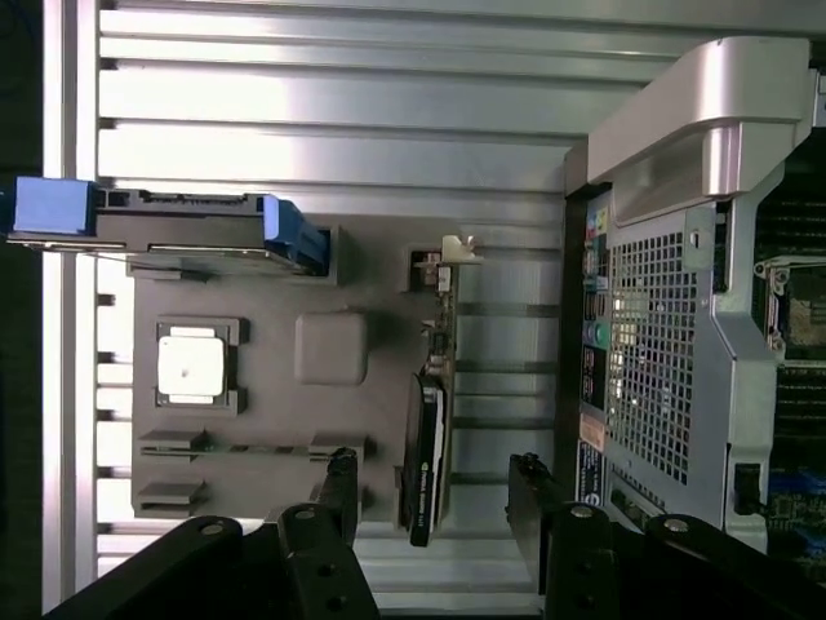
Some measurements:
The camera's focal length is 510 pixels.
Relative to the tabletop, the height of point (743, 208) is 152 millimeters.
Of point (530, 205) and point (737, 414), point (737, 414) is higher.
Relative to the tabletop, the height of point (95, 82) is 0 millimeters.
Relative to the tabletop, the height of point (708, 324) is 151 millimeters.
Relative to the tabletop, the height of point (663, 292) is 114 millimeters.
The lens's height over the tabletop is 352 millimeters.
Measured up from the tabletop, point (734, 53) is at 166 millimeters.
